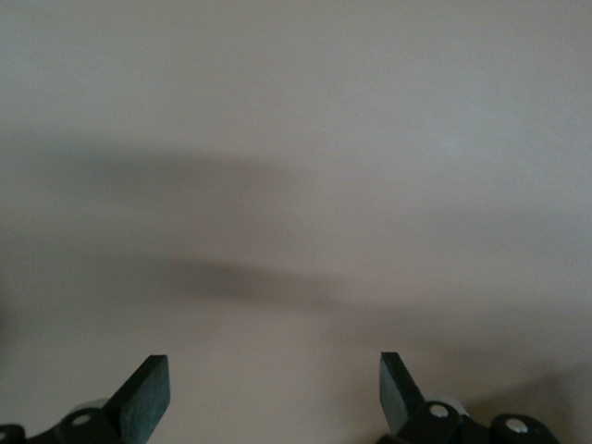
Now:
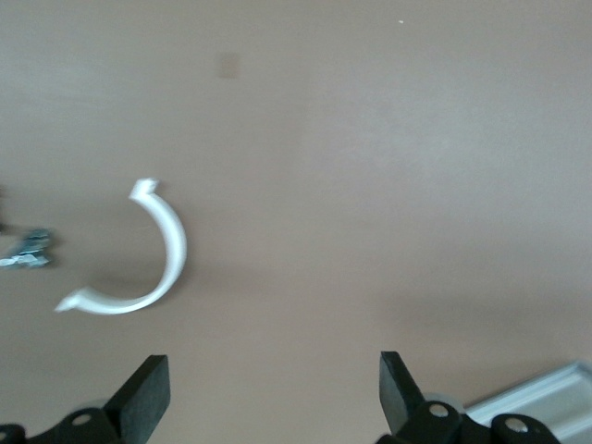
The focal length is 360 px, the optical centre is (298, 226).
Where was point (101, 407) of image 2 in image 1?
on the gripper
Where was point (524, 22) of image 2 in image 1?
out of view
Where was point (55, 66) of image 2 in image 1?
out of view
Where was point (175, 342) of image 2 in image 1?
out of view
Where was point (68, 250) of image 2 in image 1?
out of view
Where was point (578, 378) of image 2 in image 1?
out of view
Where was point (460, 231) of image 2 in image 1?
[461, 313]
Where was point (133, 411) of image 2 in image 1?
on the gripper
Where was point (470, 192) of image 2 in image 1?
[484, 249]
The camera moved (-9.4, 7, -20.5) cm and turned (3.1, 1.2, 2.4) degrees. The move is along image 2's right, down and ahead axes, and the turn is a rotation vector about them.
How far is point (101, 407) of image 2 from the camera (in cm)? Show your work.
In image 1: it moves with the camera, so can't triangulate
Depth ≈ 11.5 cm
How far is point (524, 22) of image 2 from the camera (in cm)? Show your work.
In image 1: out of view, so can't triangulate
Depth ≈ 43.3 cm
